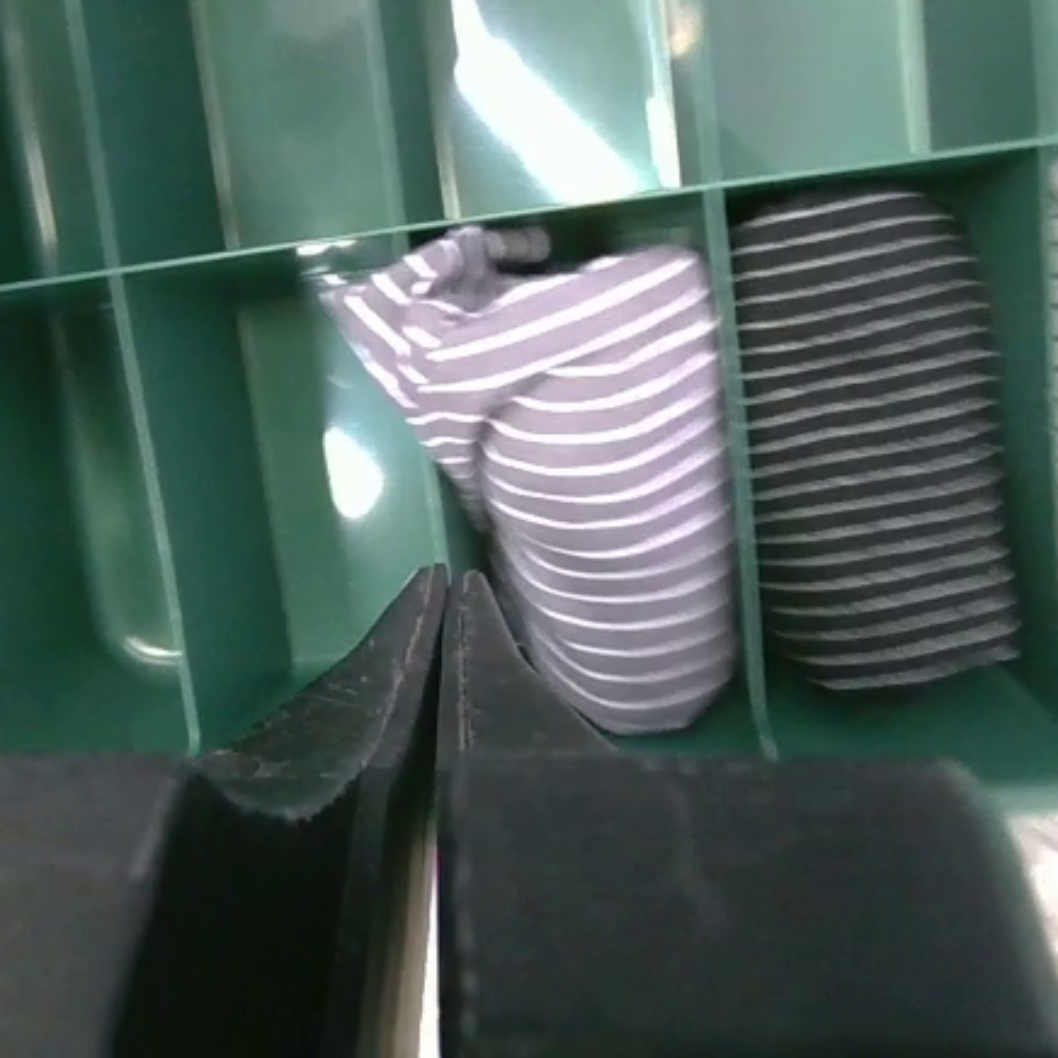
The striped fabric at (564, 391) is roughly 5.5 cm across.
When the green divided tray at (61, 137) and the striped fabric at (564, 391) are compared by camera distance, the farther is the green divided tray.
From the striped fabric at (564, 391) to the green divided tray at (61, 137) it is 17.3 cm.
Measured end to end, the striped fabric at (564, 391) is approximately 10.0 cm.
